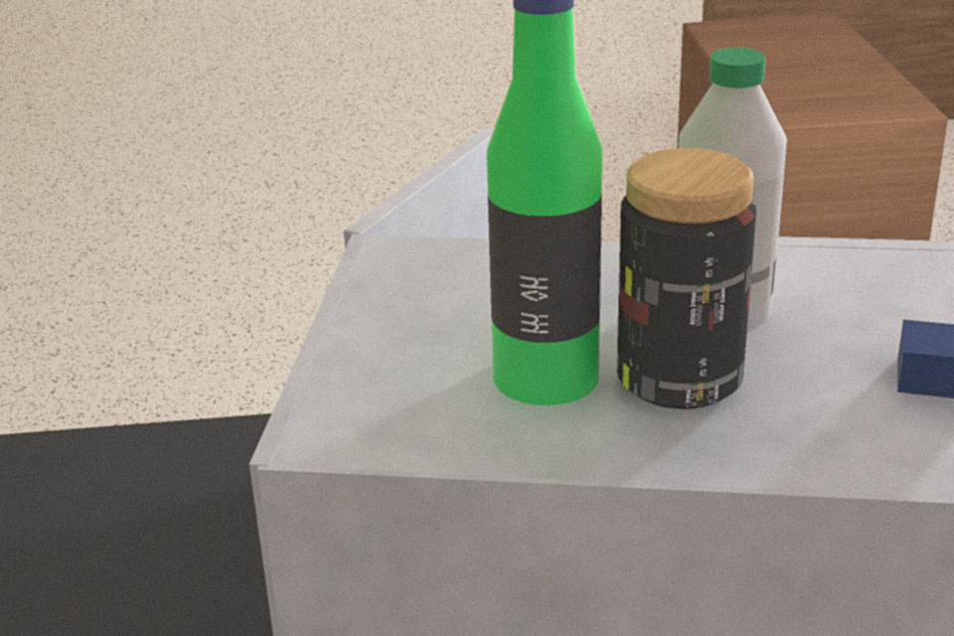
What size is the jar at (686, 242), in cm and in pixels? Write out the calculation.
Actual size ~ 13.8 cm
Opposite edges: (682, 409), (689, 148)
Size in the image = sqrt((689 - 682)**2 + (409 - 148)**2) = 261 px
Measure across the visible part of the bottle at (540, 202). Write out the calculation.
Actual size ~ 5.8 cm
Opposite edges: (488, 202), (601, 202)
Size in the image = 601 - 488 = 113 px
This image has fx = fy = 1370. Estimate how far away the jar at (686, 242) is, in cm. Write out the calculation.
Depth = focal length * actual size / size in the image = 1370 * 13.8 / 261 = 72.4 cm
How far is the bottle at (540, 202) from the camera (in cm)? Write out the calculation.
Depth = focal length * actual size / size in the image = 1370 * 5.8 / 113 = 70.3 cm
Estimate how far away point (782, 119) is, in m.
2.371
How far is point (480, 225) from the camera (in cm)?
109.9
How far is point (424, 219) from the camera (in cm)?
101.5
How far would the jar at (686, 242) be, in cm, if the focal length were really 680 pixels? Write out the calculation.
Depth = focal length * actual size / size in the image = 680 * 13.8 / 261 = 36.0 cm
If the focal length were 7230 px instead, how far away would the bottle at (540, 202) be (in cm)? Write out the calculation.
Depth = focal length * actual size / size in the image = 7230 * 5.8 / 113 = 371.1 cm
